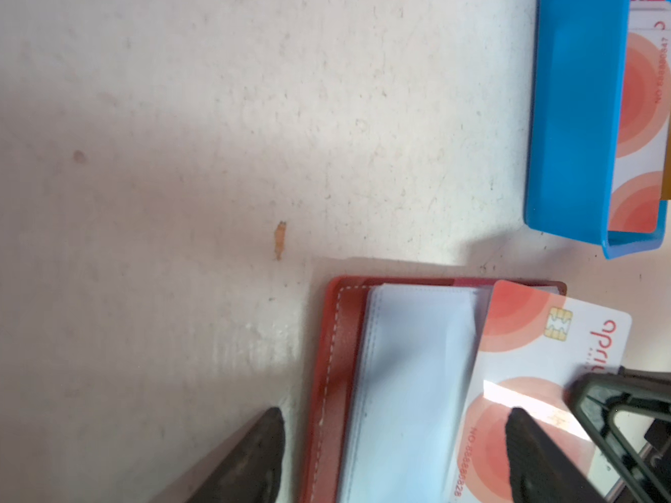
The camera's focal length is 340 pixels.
<question>Need depth of the spot at (74, 349) from the camera. Measure in inches. Answer in JSON.</question>
<answer>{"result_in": 3.1}</answer>
<question>Which would the camera see as farther away: the spot at (525, 244) or the spot at (427, 180)? Answer in JSON.</question>
<answer>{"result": "spot at (525, 244)"}</answer>
<question>The spot at (616, 3) and the spot at (43, 428): which one is nearer to the camera? Answer in JSON.</question>
<answer>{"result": "spot at (43, 428)"}</answer>
